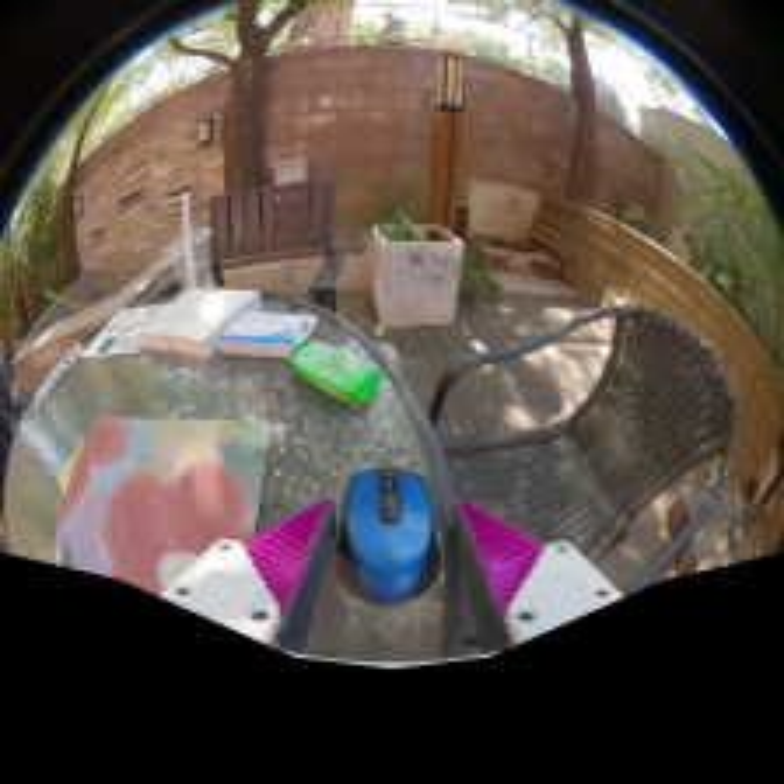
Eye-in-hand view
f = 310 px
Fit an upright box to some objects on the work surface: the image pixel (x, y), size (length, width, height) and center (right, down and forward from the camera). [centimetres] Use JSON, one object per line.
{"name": "blue computer mouse", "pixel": [386, 537], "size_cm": [8.1, 5.2, 3.4], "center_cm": [-0.2, 8.4, 16.6]}
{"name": "green plastic packet", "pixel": [348, 379], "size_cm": [8.8, 4.1, 1.9], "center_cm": [-5.4, -1.6, 27.9]}

